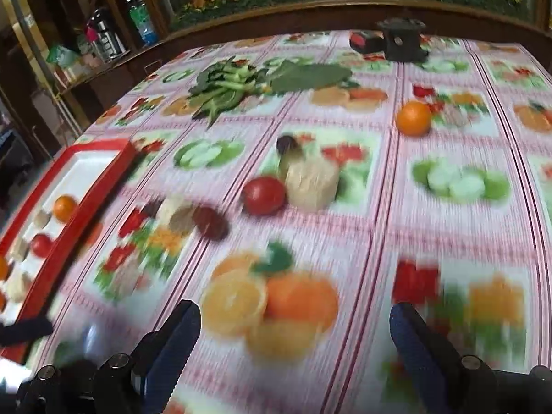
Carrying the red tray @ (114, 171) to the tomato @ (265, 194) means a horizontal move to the right in the frame.
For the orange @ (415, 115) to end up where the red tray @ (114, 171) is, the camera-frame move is 304 mm left, 33 mm down and 55 mm forward.
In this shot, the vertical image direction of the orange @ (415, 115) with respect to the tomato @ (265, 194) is up.
